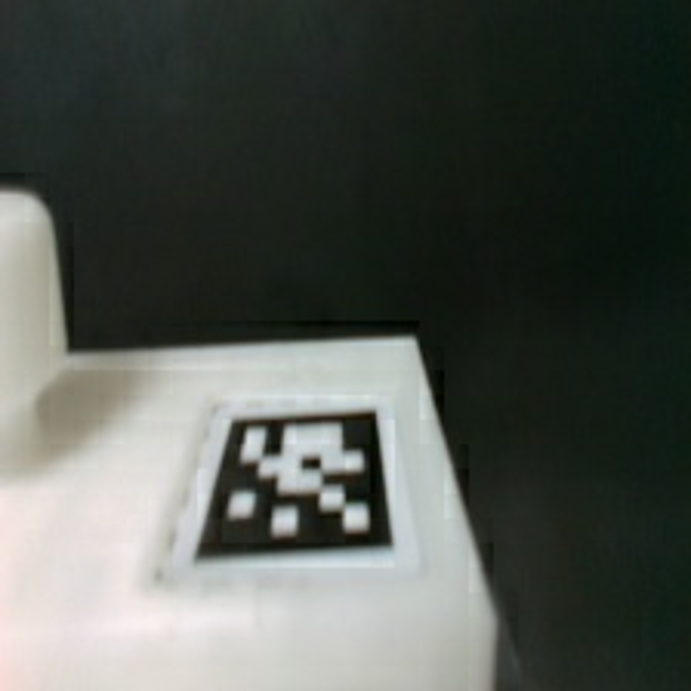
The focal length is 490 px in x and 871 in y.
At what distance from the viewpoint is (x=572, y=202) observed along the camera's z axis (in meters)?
0.10

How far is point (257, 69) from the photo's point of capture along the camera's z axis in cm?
9.4

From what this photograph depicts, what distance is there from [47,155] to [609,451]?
0.12 meters

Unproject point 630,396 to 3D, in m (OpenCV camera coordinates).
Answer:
(0.061, 0.007, 0.106)

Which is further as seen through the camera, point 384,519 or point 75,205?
point 75,205

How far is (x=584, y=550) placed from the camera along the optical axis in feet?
0.36

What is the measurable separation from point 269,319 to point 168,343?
0.067 ft

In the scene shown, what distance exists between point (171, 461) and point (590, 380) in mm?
86

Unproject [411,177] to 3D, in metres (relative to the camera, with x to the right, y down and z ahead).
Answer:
(0.012, -0.018, 0.098)

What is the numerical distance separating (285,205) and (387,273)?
2.2 centimetres

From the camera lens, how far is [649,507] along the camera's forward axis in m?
0.11

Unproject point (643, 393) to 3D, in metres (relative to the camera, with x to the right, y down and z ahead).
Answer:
(0.064, 0.007, 0.106)

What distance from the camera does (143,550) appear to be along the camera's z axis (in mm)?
53

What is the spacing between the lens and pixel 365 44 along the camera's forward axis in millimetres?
95

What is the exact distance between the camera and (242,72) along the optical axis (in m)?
0.09

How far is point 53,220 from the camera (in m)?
0.10

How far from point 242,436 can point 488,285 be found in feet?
0.19

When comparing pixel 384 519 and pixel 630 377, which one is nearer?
pixel 384 519

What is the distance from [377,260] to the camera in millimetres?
100

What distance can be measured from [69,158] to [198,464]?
0.179ft
